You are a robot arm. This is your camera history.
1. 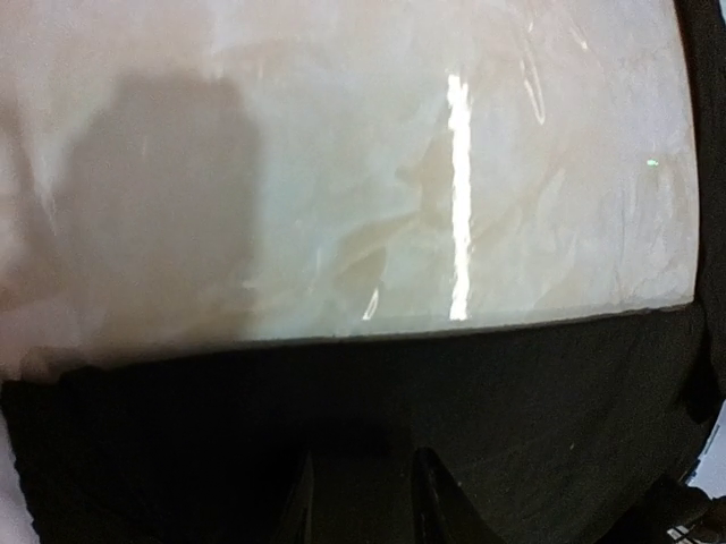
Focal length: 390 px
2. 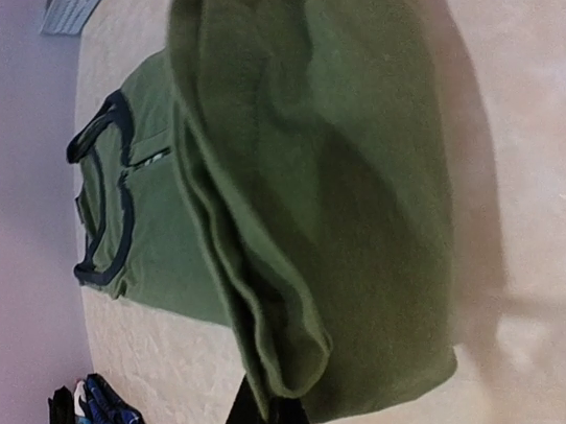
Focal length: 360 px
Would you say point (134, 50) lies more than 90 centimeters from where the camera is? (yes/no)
No.
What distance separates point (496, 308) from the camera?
13.5 centimeters.
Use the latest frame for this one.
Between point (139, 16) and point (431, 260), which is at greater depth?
Point (139, 16).
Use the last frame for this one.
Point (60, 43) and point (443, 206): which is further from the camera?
Point (60, 43).
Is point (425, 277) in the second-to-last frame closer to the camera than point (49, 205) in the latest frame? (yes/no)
Yes.
